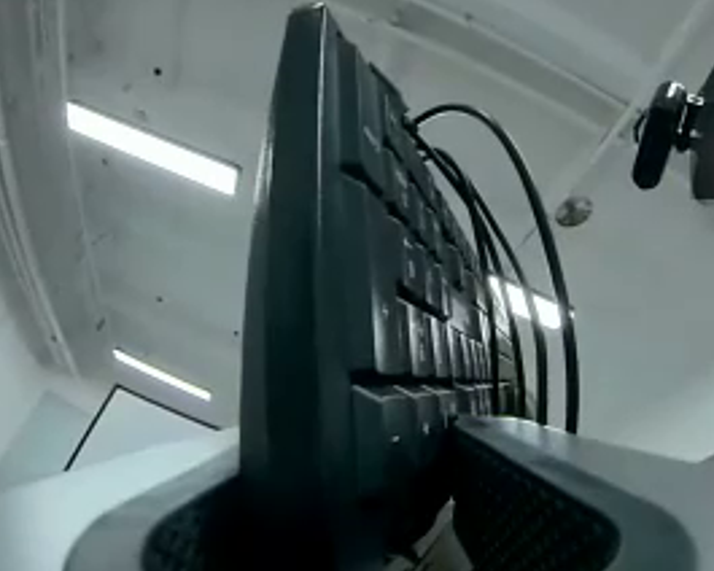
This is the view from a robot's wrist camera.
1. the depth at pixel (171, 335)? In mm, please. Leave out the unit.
5361
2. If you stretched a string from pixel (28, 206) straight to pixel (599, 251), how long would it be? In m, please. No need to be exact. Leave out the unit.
4.92
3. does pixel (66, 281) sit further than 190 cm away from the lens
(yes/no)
yes
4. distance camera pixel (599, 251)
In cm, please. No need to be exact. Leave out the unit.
286
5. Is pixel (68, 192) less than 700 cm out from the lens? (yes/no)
yes
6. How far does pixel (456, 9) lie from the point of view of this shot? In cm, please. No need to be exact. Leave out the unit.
183
